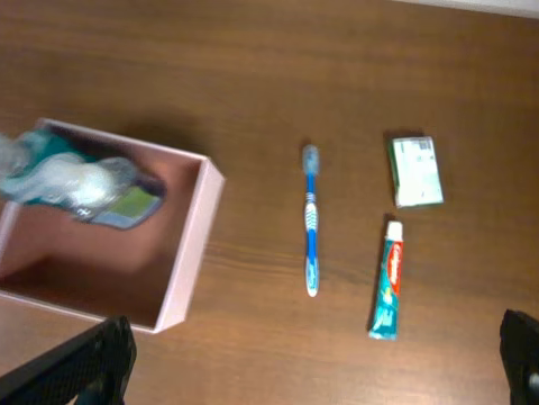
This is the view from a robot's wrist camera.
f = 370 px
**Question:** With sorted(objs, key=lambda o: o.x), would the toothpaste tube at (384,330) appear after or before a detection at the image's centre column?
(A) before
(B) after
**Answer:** B

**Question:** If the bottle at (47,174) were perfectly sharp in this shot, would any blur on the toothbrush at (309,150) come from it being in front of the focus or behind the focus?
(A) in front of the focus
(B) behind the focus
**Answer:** B

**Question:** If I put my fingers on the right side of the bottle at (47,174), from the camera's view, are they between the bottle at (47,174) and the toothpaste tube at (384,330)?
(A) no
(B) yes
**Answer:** B

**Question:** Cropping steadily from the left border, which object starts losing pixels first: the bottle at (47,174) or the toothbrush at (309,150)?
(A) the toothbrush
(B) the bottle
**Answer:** B

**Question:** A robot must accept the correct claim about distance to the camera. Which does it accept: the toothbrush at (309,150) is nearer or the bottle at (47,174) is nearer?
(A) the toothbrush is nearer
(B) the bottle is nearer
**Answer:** B

